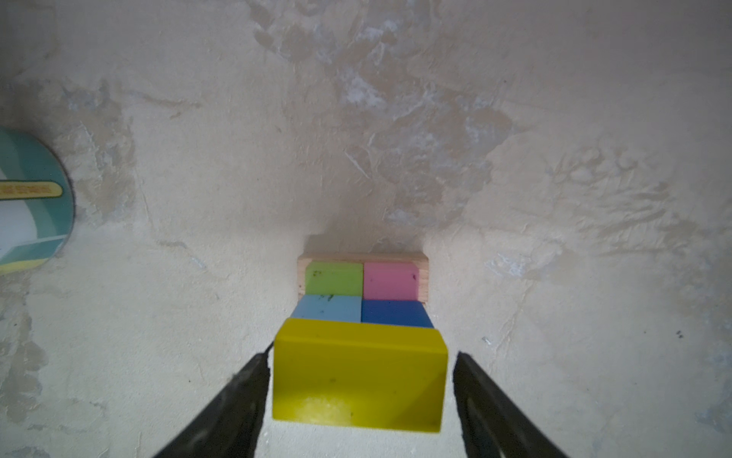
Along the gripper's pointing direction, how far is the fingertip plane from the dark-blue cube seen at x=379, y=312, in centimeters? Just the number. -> 2.7
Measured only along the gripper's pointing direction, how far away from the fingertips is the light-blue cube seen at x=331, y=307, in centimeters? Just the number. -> 2.8
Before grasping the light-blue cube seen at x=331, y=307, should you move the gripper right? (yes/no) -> no
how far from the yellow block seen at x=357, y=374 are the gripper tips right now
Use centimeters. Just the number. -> 0.6
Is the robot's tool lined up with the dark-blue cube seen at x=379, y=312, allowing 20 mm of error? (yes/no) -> yes
